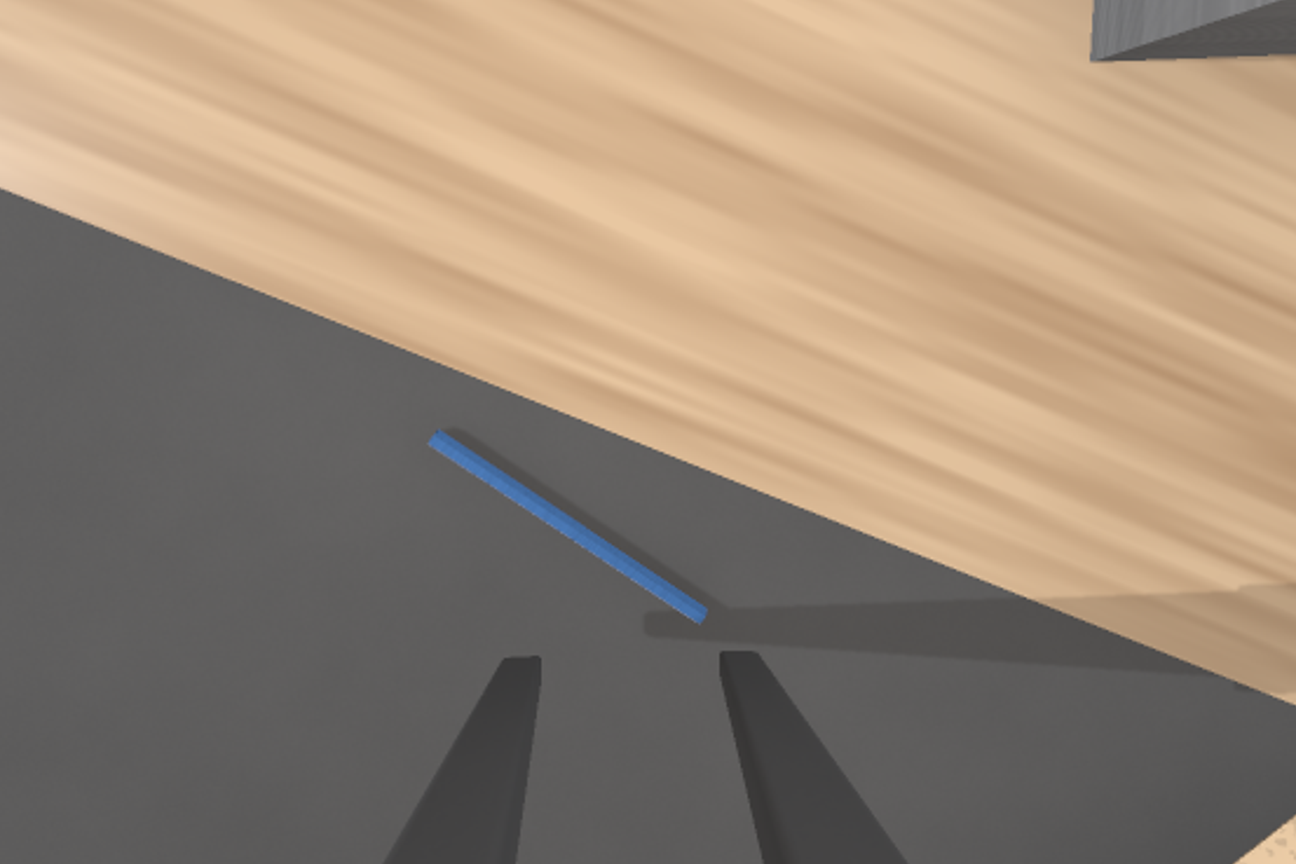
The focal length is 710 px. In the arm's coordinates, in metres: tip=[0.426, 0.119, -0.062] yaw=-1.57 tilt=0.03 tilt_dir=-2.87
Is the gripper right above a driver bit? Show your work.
Driver bit: pixel (568, 525)
Where the gripper would land: (627, 617)
Offset right in the image ≈ -0.010 m
Offset up in the image ≈ 0.019 m
Image right, in the arm's axes = (cos(yaw), sin(yaw)) = (cos(-1.57), sin(-1.57)) = (0.001, -1.000)
Image up, in the arm's axes = (-sin(yaw), cos(yaw)) = (1.000, 0.001)
Move = offset right × image right + offset up × image up = -0.010 × (0.001, -1.000) + 0.019 × (1.000, 0.001) = (0.019, 0.010) m
Goal = tip + move = (0.426, 0.119) + (0.019, 0.010) = (0.445, 0.129) m
Length of the move = √(0.019² + 0.010²) = 0.021 m
Lined up (within 0.02 m)? 0.021 ≥ 0.02, so no
